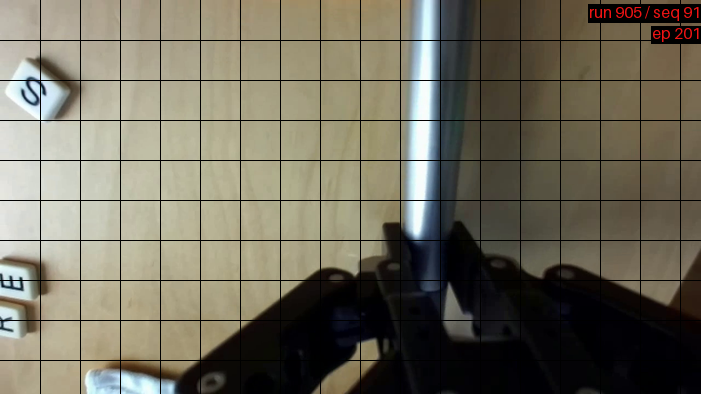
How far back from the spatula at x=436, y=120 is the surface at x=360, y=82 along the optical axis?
0.024 m
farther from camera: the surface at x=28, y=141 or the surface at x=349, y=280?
the surface at x=28, y=141
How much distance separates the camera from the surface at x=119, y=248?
0.190 m
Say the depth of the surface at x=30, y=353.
0.214 m
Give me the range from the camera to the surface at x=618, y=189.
0.170 m
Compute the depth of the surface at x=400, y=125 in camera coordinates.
0.165 m
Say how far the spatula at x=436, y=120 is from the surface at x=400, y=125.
0.031 m
